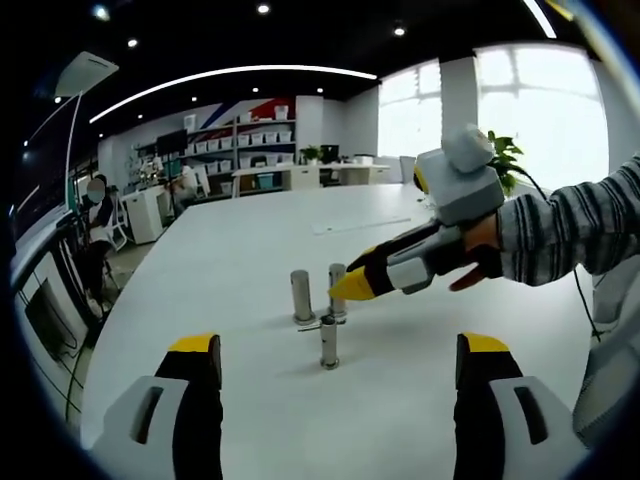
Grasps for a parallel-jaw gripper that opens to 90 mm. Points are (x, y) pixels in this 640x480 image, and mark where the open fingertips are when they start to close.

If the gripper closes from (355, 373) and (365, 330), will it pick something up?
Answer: No

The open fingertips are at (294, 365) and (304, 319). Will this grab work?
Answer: No

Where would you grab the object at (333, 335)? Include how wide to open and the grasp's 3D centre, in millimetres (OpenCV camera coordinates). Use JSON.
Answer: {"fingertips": [[299, 339], [358, 344]], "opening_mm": 53, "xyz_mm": [-4, 86, 172]}

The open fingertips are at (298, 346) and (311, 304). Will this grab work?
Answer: No

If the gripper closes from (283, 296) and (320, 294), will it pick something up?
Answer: Yes

